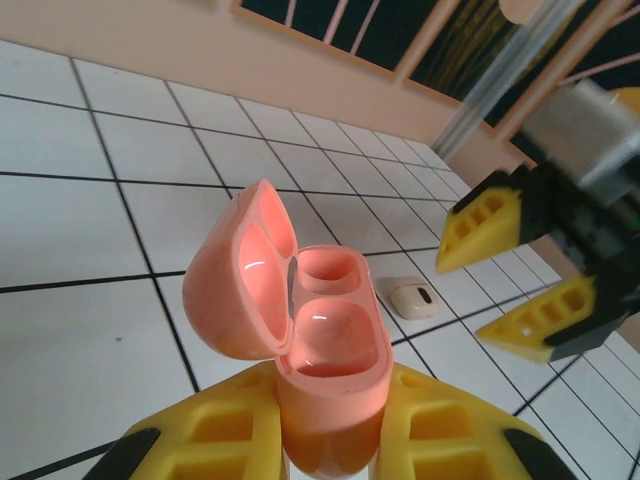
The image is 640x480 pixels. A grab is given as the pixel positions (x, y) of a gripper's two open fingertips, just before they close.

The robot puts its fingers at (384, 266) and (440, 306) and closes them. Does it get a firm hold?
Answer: No

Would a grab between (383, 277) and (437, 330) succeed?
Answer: Yes

